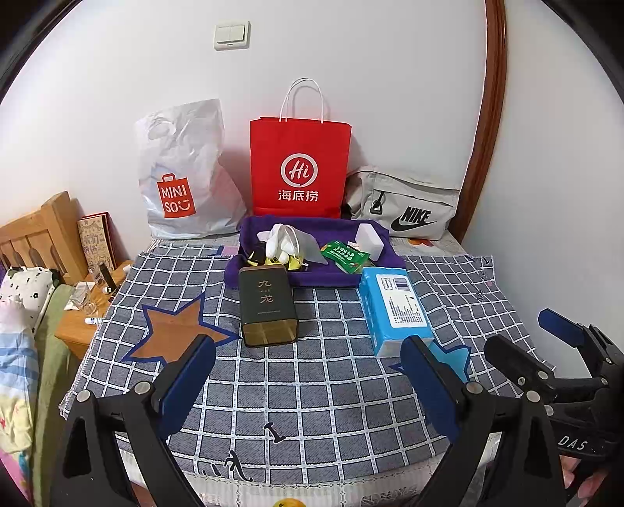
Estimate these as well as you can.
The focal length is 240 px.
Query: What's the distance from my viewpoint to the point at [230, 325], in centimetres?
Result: 36.9cm
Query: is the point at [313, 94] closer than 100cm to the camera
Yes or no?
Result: Yes
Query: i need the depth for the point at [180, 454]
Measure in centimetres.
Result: 19.7cm
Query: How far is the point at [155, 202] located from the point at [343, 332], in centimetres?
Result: 49.8cm
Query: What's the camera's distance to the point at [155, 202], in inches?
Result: 18.2in
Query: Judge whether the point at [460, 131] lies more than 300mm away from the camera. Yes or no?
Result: Yes
